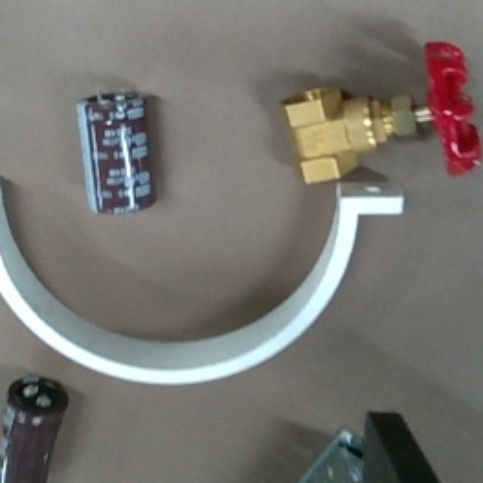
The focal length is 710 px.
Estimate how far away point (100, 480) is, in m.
0.367
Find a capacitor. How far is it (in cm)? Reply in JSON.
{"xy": [120, 149], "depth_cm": 28.6}
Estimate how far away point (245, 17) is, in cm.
29.5
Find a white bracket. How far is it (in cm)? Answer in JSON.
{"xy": [166, 346], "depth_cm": 33.9}
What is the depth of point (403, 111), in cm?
27.4
